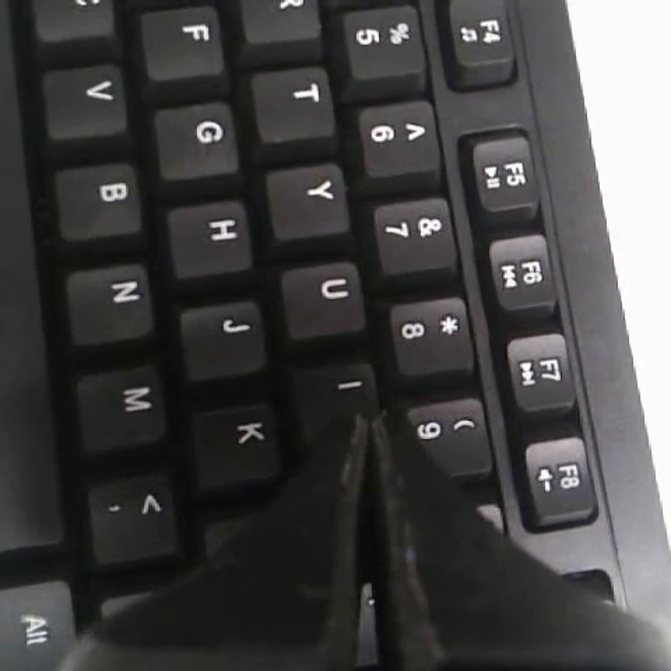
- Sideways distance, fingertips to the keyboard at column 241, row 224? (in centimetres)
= 2.3 left
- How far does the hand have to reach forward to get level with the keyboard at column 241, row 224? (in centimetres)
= 2.6
